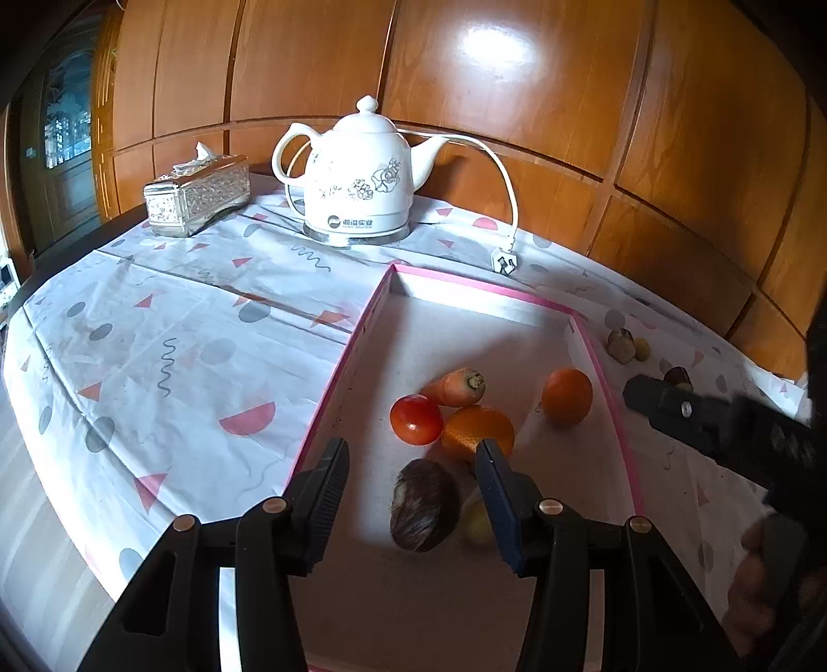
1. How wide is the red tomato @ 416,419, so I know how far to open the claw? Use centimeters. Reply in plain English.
The span of the red tomato @ 416,419 from edge to edge is 2.8 centimetres.
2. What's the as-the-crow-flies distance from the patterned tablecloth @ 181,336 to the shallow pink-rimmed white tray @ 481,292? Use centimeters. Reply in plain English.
The real-world distance between the patterned tablecloth @ 181,336 and the shallow pink-rimmed white tray @ 481,292 is approximately 27.5 centimetres.
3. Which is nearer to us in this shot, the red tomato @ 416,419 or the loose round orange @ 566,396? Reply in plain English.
Of the red tomato @ 416,419 and the loose round orange @ 566,396, the shallower in depth is the red tomato.
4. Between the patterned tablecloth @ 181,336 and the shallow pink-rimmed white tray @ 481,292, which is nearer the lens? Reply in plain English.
Looking at the shallow pink-rimmed white tray @ 481,292 and the patterned tablecloth @ 181,336, the camera sits closer to the patterned tablecloth.
